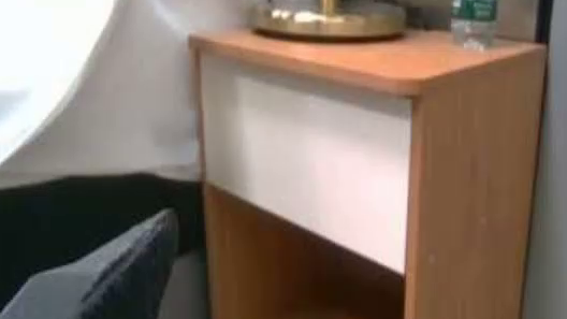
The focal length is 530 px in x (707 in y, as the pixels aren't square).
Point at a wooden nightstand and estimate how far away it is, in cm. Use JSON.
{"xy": [369, 170], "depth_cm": 53.7}
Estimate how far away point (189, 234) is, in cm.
78.6
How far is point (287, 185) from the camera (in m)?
0.626
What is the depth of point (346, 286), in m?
1.033
